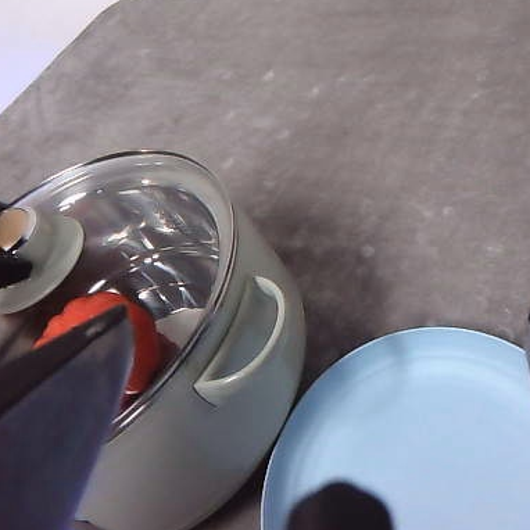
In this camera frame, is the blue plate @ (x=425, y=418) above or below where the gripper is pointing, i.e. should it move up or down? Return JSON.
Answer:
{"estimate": "down"}
